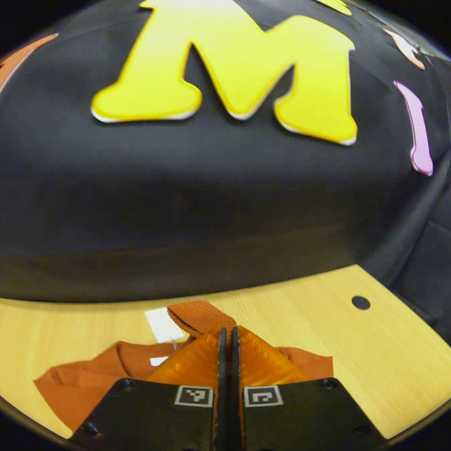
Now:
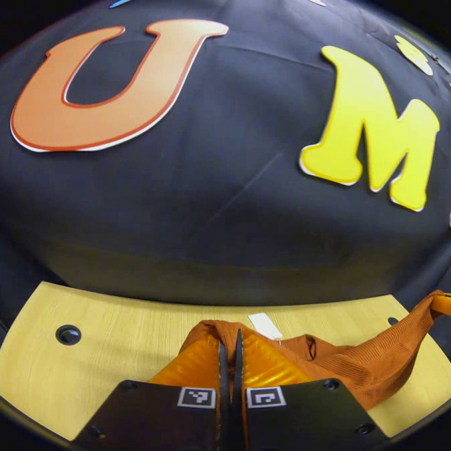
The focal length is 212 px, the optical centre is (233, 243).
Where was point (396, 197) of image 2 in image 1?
[292, 123]
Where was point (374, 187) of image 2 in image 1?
[236, 112]
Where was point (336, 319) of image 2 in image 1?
[272, 307]
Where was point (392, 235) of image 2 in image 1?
[310, 181]
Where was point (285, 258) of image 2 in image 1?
[127, 235]
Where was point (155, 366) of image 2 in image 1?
[45, 366]
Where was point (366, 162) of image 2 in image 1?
[207, 82]
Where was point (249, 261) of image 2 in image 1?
[86, 245]
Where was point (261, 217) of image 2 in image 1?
[70, 190]
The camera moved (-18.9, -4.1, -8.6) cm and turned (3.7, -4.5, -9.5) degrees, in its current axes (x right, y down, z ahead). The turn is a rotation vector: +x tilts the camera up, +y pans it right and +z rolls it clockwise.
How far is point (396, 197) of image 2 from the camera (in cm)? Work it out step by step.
Same point in image 1: (292, 123)
Lens distortion: too large to triangulate
Estimated depth ~ 30.5 cm
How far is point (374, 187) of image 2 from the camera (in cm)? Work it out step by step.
Same point in image 1: (236, 112)
Lens distortion: too large to triangulate
Estimated depth ~ 28.6 cm
